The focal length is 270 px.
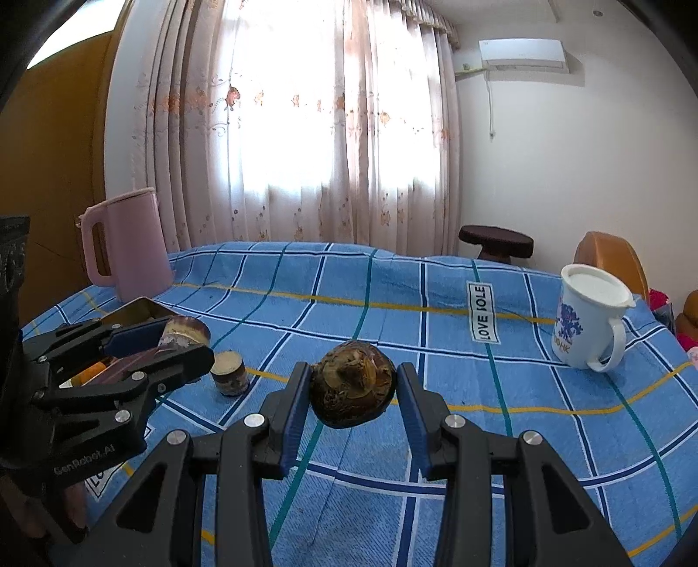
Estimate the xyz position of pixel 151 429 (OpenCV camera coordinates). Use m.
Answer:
(-0.174, 0.112, 0.163)

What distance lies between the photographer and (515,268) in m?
0.34

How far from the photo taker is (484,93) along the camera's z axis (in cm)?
166.1

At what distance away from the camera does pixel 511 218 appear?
197.5 cm

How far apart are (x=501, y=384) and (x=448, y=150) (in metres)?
2.27

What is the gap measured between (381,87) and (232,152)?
3.506ft

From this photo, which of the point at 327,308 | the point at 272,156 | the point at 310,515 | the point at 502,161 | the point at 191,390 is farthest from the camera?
the point at 502,161

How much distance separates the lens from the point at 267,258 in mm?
436

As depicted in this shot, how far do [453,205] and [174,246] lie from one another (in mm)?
2142

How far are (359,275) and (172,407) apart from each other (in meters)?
0.29

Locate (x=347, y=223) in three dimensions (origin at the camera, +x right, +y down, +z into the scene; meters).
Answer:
(-0.027, -0.418, 1.429)

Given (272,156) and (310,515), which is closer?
(310,515)

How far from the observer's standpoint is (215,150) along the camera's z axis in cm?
89.9

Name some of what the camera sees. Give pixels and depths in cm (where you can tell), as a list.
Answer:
- round brown water chestnut (354, 391)
- dark stool (495, 240): 168.4 cm
- pink kettle (129, 247): 36.7 cm

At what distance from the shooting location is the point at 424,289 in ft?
1.13

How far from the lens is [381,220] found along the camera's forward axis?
1673 millimetres

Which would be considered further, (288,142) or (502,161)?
(502,161)

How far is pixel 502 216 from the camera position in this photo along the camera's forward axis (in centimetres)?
202.7
